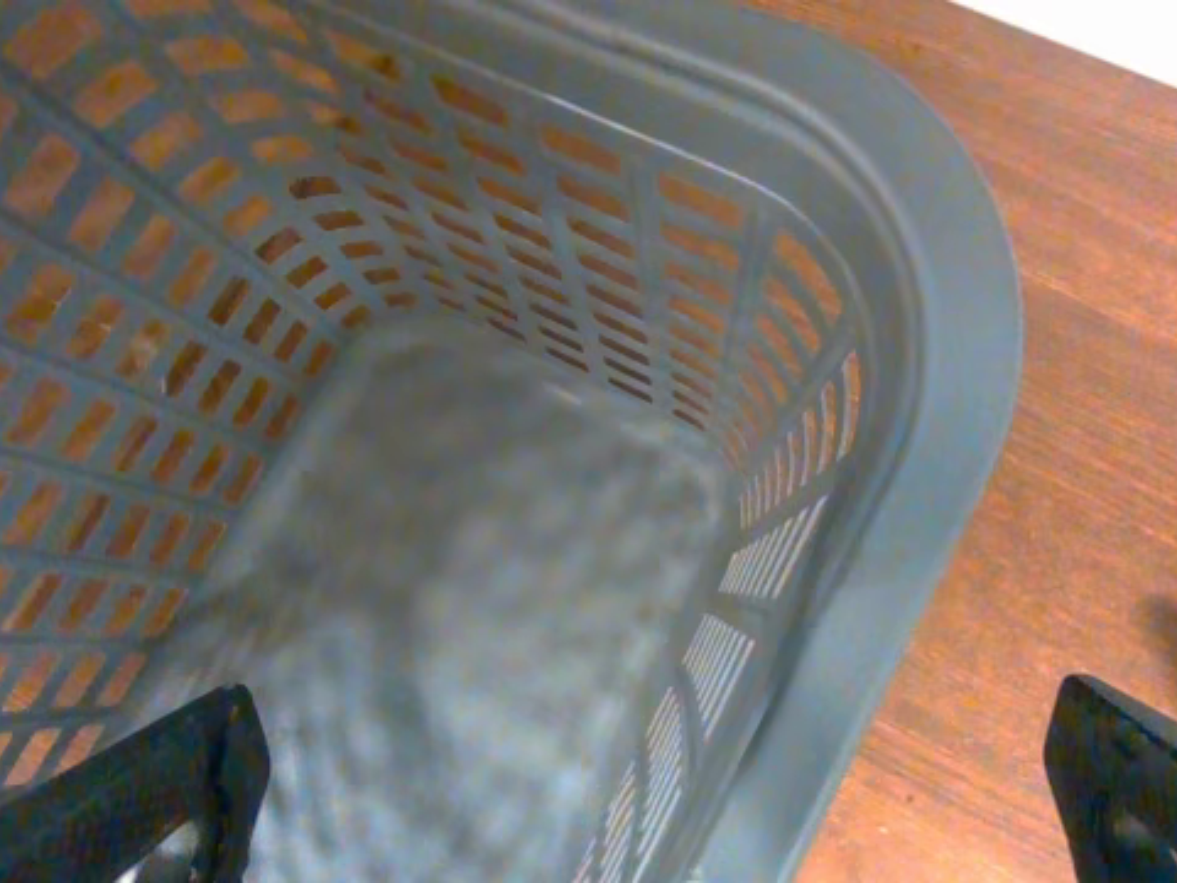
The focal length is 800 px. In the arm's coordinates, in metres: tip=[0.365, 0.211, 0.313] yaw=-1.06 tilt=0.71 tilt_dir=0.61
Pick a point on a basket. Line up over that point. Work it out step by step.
Basket: at (952, 293)
Where the gripper would land: (714, 664)
Error right in the image ≈ 0.050 m
Error up in the image ≈ 0.071 m
Image right, in the arm's axes = (cos(yaw), sin(yaw)) = (cos(-1.06), sin(-1.06)) = (0.489, -0.872)
Image up, in the arm's axes = (-sin(yaw), cos(yaw)) = (0.872, 0.489)
Move = error right × image right + error up × image up = 0.050 × (0.489, -0.872) + 0.071 × (0.872, 0.489) = (0.086, -0.009) m
New position = tip + move = (0.365, 0.211) + (0.086, -0.009) = (0.451, 0.202) m
Length of the move = √(0.086² + (-0.009)²) = 0.086 m
Lined up before the move (within 0.02 m)? 0.086 ≥ 0.02, so no
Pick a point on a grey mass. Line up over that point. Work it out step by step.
Grey mass: at (464, 611)
Where the gripper would land: (714, 664)
Error right in the image ≈ -0.122 m
Error up in the image ≈ 0.025 m
Image right, in the arm's axes = (cos(yaw), sin(yaw)) = (cos(-1.06), sin(-1.06)) = (0.489, -0.872)
Image up, in the arm's axes = (-sin(yaw), cos(yaw)) = (0.872, 0.489)
Move = error right × image right + error up × image up = -0.122 × (0.489, -0.872) + 0.025 × (0.872, 0.489) = (-0.038, 0.119) m
New position = tip + move = (0.365, 0.211) + (-0.038, 0.119) = (0.327, 0.330) m
Length of the move = √((-0.038)² + 0.119²) = 0.125 m
Lined up before the move (within 0.02 m)? 0.125 ≥ 0.02, so no
